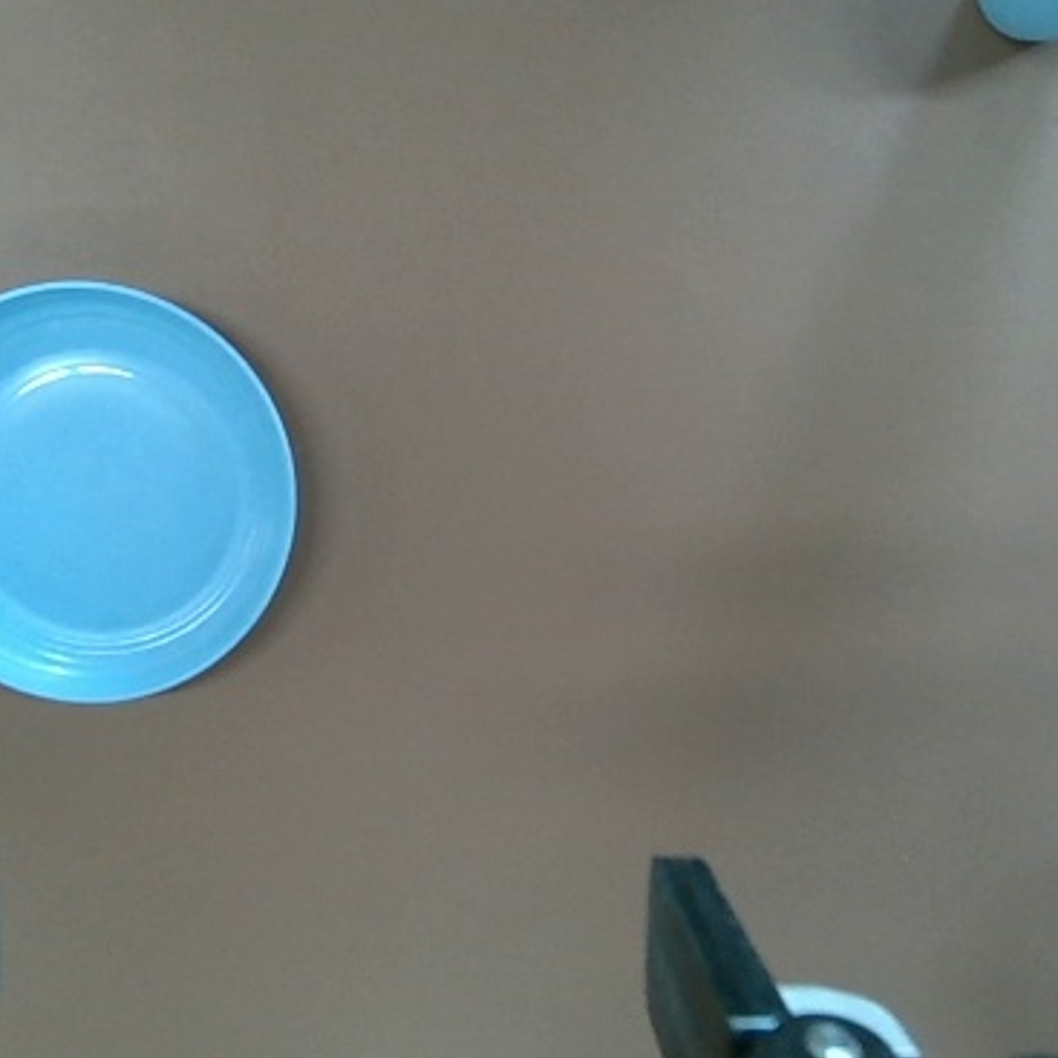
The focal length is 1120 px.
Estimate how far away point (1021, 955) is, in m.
0.570
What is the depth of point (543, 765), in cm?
55.7
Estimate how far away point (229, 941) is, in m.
0.567
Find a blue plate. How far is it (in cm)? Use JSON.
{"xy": [85, 491], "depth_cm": 53.5}
